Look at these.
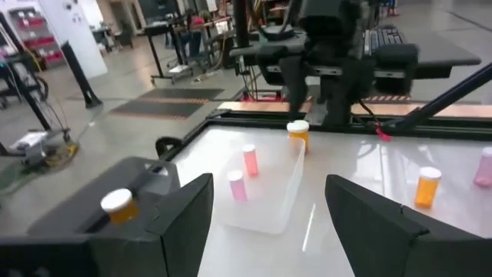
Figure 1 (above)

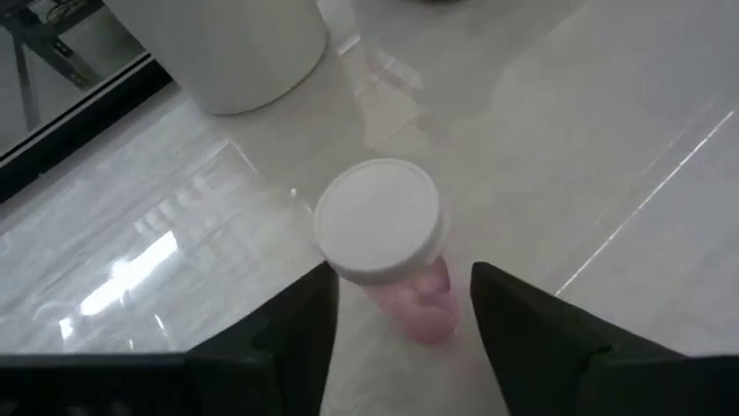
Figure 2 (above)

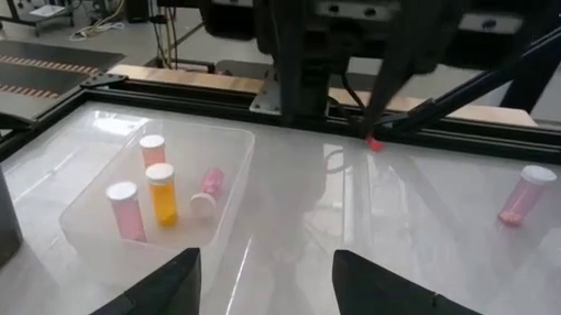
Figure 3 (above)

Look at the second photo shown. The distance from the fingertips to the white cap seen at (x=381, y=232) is 3.7 centimetres.
